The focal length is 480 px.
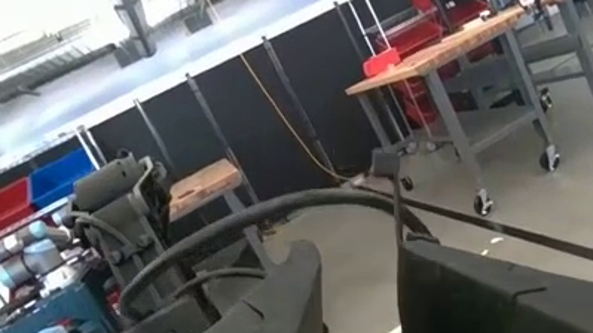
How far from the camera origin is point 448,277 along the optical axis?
0.079 meters

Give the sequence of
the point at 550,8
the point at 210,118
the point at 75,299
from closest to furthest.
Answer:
the point at 75,299, the point at 550,8, the point at 210,118

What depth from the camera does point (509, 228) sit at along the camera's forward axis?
8.948 feet

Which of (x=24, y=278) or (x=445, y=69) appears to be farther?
(x=445, y=69)

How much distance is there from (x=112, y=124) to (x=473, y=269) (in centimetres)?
486.5

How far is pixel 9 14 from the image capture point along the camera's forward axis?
12.440 feet

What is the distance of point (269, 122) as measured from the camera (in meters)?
4.781

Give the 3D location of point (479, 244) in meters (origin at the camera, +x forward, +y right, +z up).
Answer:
(2.718, 1.053, -0.450)

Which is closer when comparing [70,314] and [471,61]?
[70,314]

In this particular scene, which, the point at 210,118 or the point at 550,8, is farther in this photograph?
the point at 210,118

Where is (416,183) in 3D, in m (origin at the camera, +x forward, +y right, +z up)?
(4.166, 1.055, -0.151)

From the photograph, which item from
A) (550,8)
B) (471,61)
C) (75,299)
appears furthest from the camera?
(471,61)

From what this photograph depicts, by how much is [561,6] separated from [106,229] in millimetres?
3488

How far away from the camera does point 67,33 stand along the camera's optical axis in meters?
4.385

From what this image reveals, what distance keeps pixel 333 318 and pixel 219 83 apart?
278.0cm

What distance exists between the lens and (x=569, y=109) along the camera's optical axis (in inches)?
157.44

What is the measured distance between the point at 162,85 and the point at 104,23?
74.2 cm

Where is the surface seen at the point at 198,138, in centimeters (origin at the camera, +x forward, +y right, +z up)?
(467.7, -94.2, 26.3)

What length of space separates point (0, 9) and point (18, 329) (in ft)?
8.512

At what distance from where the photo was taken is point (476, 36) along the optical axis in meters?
2.961

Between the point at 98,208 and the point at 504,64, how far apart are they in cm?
365.1

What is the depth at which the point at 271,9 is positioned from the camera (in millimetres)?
4926

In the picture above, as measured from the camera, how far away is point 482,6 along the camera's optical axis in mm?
3936
